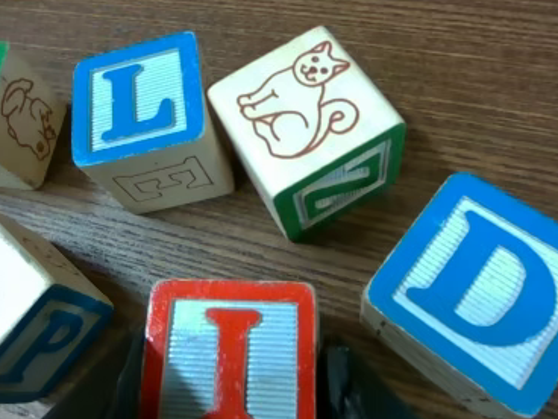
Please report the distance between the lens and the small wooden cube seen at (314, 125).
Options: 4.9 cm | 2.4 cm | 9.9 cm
9.9 cm

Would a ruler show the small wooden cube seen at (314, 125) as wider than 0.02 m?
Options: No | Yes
Yes

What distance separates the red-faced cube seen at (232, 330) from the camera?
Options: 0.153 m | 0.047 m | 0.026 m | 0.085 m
0.085 m

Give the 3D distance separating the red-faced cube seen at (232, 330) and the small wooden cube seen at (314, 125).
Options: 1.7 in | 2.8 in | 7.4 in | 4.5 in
1.7 in

